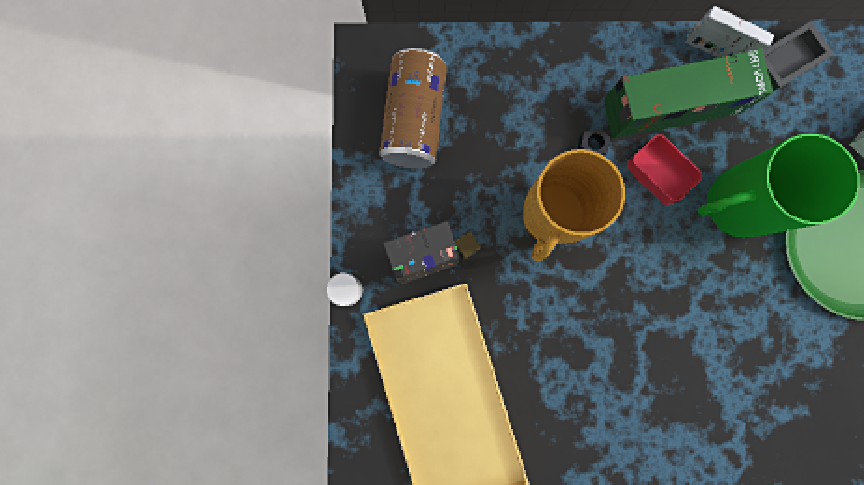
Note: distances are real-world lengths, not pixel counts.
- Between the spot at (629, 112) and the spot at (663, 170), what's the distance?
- 9.8 cm
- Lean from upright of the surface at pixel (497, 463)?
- 90 deg
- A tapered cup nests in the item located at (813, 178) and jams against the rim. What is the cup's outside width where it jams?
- 8.7 cm
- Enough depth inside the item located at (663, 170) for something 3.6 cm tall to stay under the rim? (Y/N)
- N
